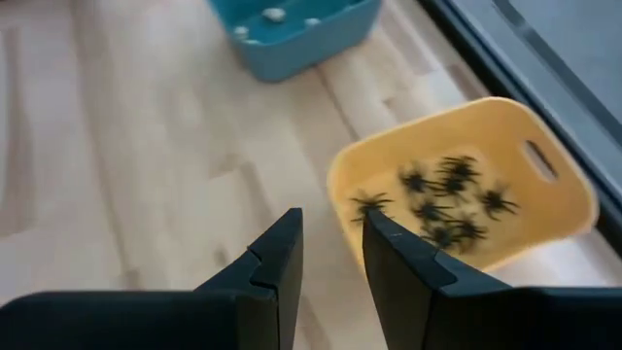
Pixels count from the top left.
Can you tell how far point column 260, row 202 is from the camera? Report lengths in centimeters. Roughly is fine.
26 centimeters
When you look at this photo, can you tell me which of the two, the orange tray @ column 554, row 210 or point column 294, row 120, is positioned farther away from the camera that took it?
point column 294, row 120
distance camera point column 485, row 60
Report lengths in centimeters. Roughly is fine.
29 centimeters
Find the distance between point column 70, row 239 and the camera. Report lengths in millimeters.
245 millimeters
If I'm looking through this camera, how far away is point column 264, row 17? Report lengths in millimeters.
325 millimeters
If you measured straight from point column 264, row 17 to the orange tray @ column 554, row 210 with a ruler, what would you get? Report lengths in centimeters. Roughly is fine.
30 centimeters
